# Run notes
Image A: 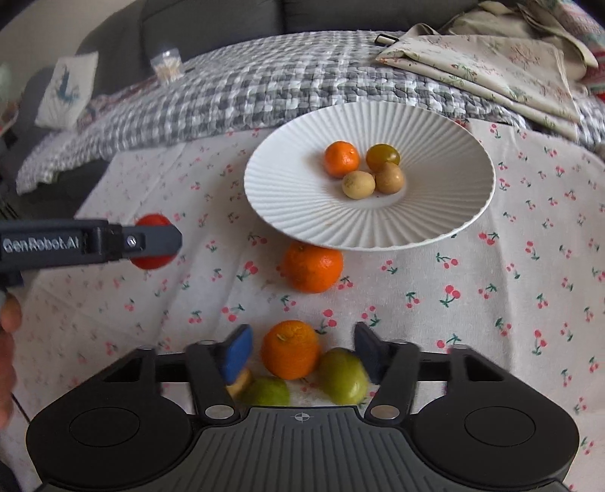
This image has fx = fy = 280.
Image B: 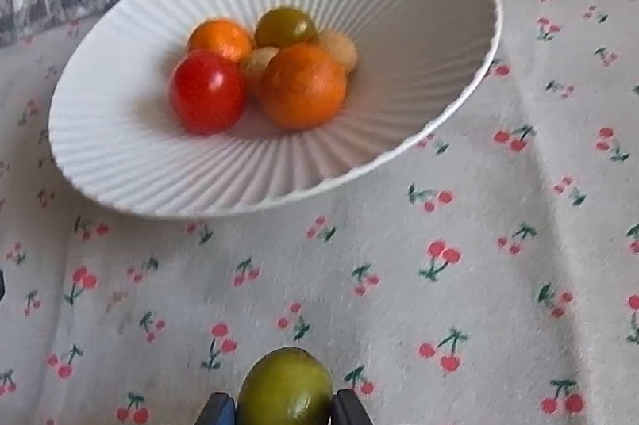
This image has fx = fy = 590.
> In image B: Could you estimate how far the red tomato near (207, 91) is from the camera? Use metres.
0.248 m
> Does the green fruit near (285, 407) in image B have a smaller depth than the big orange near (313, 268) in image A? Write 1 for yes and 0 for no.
1
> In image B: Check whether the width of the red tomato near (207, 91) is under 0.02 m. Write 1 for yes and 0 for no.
0
